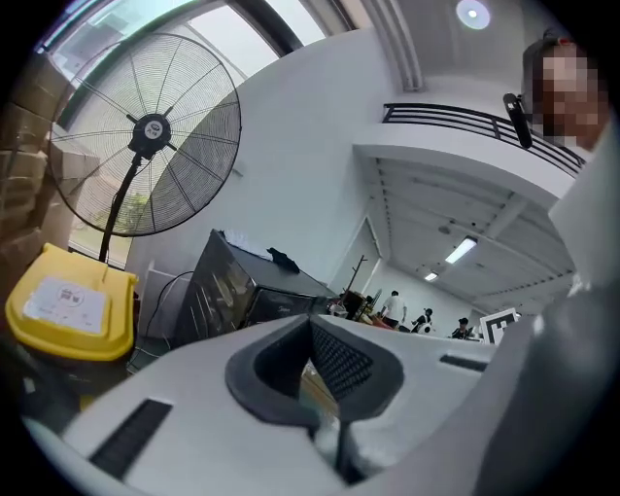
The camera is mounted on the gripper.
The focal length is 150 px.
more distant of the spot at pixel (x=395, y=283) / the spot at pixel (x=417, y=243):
the spot at pixel (x=395, y=283)
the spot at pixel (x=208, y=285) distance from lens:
47 cm
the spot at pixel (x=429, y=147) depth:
99 cm
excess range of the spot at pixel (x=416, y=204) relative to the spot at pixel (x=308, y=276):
124 cm
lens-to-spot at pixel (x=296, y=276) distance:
70 cm
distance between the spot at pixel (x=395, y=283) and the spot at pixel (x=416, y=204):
352 cm
